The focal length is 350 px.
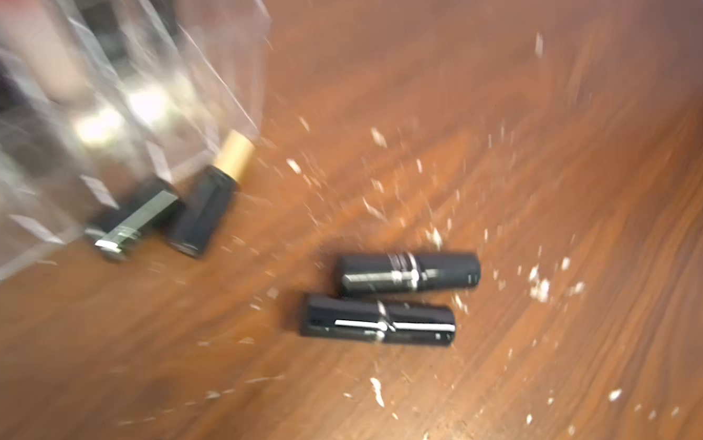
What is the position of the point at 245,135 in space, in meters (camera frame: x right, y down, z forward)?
(-0.061, -0.044, 0.200)

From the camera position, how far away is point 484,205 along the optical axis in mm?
240

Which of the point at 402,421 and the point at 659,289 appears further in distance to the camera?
the point at 659,289

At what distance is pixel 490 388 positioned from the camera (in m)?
0.196

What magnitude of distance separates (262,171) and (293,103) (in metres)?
0.050

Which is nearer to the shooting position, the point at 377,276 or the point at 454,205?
the point at 377,276

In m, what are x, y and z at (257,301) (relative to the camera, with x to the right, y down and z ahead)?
(-0.048, 0.039, 0.171)

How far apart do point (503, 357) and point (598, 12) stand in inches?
12.46

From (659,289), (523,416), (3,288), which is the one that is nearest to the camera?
(3,288)

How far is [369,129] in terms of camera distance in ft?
0.768

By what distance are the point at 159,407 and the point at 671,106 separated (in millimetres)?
428

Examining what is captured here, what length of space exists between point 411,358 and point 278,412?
0.241ft

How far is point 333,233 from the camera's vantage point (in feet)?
0.651

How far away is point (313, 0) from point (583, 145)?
217mm

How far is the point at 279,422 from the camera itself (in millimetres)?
155

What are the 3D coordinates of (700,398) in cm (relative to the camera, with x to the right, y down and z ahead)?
(20.9, 10.2, 23.8)

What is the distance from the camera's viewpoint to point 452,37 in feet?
0.956

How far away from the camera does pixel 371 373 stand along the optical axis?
17.7 cm

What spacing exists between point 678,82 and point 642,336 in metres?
0.231

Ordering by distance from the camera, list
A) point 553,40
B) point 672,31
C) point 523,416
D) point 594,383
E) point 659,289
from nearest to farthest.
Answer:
point 523,416 → point 594,383 → point 659,289 → point 553,40 → point 672,31

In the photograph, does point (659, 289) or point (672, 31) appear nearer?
point (659, 289)

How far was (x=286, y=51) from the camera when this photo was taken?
23.6cm

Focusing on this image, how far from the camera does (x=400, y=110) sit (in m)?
0.248
